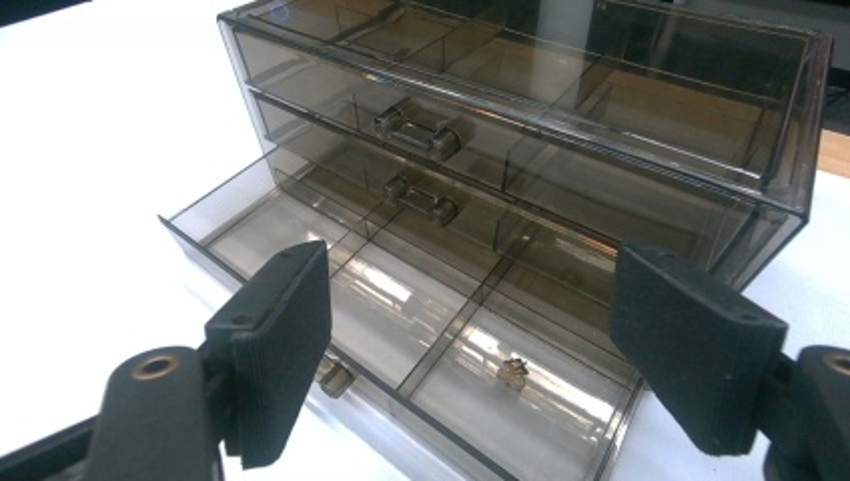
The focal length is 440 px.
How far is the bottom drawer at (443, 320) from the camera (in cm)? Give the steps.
Physical size ≈ 22.6 cm
Endpoints: (185, 209), (633, 402)
Size in pixels = sqrt((633 - 185)^2 + (402 - 209)^2) = 488 px
Depth = focal length * physical size / size in pixels = 440 * 22.6 / 488 = 20.4 cm
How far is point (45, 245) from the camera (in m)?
0.247
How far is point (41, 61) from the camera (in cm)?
40.8
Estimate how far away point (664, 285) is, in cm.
7.7
